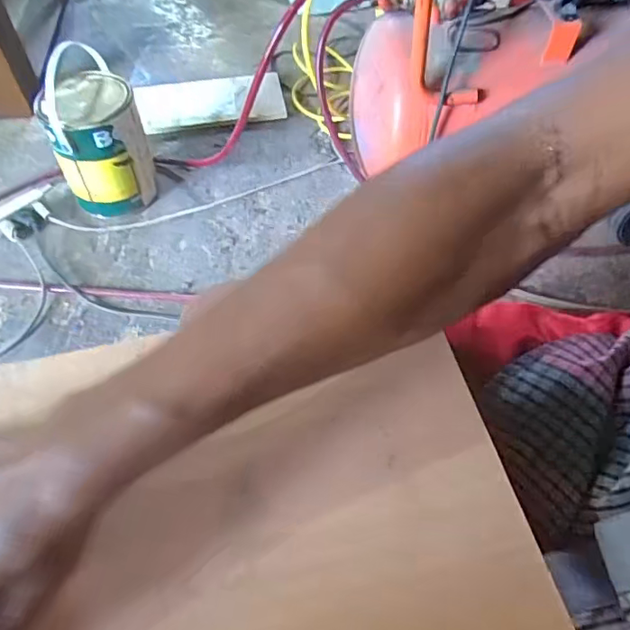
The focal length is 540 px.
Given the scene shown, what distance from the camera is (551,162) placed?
0.638 ft

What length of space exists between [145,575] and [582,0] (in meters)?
0.886

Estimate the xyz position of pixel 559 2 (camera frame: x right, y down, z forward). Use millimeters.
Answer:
(337, -432, 738)

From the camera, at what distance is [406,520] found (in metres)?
0.247

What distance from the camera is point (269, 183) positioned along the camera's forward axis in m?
1.090

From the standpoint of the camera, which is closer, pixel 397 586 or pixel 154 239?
pixel 397 586

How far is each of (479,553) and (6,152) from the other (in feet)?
4.056

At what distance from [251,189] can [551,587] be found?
3.120 feet

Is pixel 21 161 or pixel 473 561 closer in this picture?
pixel 473 561

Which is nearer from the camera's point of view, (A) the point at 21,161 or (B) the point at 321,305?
(B) the point at 321,305

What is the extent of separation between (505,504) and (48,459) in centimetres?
19.7

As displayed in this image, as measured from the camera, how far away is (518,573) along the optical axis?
23.5 cm

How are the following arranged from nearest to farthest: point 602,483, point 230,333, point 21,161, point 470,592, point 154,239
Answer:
1. point 230,333
2. point 470,592
3. point 602,483
4. point 154,239
5. point 21,161

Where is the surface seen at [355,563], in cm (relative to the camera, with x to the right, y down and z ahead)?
(1.8, 11.0, 23.9)

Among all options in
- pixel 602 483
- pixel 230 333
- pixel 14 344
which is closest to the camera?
pixel 230 333

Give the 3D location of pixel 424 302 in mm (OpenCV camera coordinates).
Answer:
(42, -5, 205)

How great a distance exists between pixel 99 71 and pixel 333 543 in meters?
0.952

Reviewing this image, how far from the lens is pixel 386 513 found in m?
0.249

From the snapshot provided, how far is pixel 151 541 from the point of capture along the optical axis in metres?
0.239

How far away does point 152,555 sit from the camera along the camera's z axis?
0.236 meters

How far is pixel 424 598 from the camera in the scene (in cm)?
23.2

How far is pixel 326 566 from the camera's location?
238 millimetres

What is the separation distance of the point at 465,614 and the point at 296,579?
0.238ft
